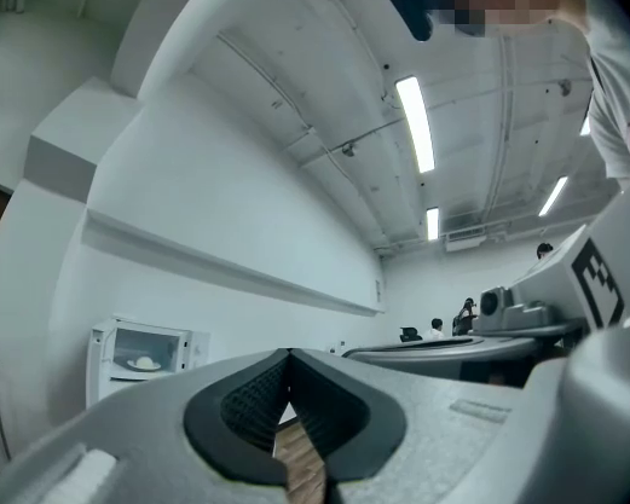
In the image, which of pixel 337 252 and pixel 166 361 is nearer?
pixel 166 361

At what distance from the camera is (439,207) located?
137.17 inches

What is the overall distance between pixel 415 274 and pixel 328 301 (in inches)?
127.12

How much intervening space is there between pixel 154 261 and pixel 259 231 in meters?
0.819

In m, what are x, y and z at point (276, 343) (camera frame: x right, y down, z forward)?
(-0.346, 0.857, 1.546)

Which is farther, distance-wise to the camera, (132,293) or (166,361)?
(132,293)

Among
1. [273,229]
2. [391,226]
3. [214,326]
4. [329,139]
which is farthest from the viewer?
[391,226]

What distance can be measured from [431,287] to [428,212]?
2362mm

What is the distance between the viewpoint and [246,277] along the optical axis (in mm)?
1434

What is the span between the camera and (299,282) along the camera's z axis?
1778mm

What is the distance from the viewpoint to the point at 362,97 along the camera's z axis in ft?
5.540

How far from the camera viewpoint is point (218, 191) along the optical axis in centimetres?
118.6

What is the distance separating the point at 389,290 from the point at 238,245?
4.510 m

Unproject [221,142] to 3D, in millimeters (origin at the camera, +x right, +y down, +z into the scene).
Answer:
(-754, -940, 1285)

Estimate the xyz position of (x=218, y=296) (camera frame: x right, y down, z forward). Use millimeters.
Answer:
(-693, 323, 1177)

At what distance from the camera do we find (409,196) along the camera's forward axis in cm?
322.4

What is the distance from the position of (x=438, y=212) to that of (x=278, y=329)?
303.0 cm

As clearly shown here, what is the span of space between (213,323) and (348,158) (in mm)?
2667

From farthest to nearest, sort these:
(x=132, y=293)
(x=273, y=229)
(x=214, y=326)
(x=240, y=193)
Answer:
(x=273, y=229)
(x=240, y=193)
(x=214, y=326)
(x=132, y=293)

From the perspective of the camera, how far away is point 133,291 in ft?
2.321

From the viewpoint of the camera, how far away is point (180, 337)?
0.633 m

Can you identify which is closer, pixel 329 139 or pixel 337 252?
pixel 329 139

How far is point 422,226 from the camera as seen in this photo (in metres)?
4.061
